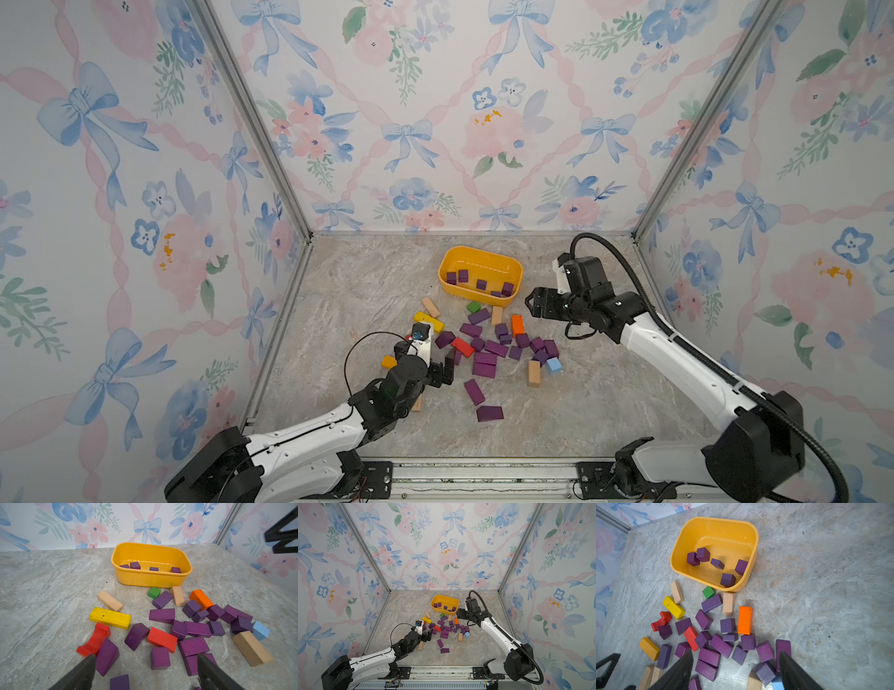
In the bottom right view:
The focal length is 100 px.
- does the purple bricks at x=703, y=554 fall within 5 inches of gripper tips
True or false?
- False
